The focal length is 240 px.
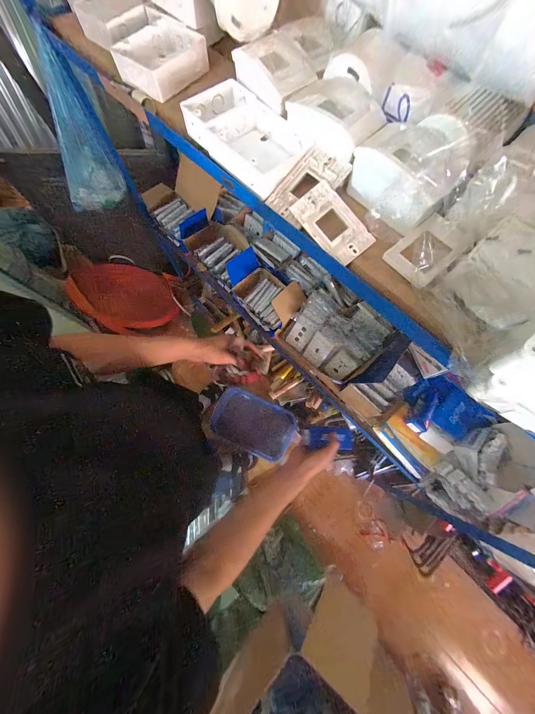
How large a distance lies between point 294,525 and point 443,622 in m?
1.05

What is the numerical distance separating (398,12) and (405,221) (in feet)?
0.73

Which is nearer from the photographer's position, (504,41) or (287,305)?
(504,41)

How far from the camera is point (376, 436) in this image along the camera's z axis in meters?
0.76

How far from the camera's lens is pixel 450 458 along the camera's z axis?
682 mm

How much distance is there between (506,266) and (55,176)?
61.80 inches

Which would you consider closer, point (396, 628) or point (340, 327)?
point (340, 327)

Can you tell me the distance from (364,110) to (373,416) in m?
0.70

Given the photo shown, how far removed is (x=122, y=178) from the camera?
2.601 ft

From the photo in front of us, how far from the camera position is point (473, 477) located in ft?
2.13

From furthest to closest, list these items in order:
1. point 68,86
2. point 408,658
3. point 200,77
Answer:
point 408,658
point 68,86
point 200,77

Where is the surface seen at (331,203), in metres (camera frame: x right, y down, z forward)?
(0.091, -0.217, 0.339)

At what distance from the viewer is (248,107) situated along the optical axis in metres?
0.38

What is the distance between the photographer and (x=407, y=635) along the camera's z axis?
3.895 ft

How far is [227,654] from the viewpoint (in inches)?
22.45

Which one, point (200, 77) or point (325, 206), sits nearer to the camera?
point (325, 206)

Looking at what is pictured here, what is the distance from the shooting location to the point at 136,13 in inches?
17.22

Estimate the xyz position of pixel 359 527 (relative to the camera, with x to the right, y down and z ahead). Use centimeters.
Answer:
(48.8, 90.2, 127.1)

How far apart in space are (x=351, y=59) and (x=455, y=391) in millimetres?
795

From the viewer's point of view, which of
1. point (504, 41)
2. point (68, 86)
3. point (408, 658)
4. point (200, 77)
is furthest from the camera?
point (408, 658)

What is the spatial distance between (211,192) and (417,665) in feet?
7.60

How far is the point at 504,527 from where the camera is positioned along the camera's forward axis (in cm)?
64.1

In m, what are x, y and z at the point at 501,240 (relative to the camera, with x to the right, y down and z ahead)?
(0.282, -0.140, 0.288)
